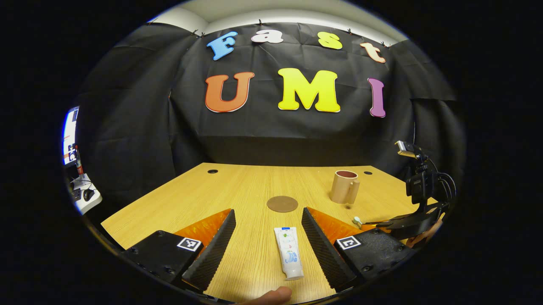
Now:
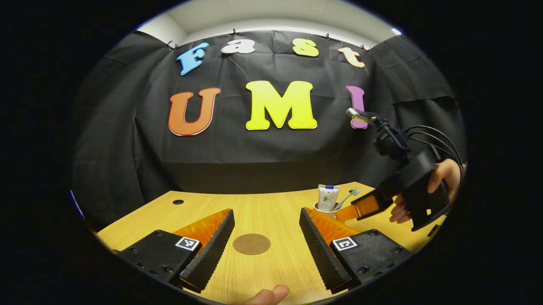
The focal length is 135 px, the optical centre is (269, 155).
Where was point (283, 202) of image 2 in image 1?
[307, 174]
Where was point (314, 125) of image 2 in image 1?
[338, 109]
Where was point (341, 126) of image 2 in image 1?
[361, 113]
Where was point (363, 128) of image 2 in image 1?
[381, 117]
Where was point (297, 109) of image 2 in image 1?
[323, 94]
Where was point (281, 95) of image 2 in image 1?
[310, 82]
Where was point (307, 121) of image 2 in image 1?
[332, 105]
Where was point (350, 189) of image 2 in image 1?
[366, 170]
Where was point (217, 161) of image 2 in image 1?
[251, 135]
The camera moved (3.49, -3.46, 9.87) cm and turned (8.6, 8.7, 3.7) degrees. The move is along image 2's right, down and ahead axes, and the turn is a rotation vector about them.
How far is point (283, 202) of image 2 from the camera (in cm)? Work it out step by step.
Same point in image 1: (307, 174)
Lens distortion: too large to triangulate
Depth: about 53.5 cm
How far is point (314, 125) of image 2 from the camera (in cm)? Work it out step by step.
Same point in image 1: (338, 109)
Lens distortion: too large to triangulate
Depth: about 62.7 cm
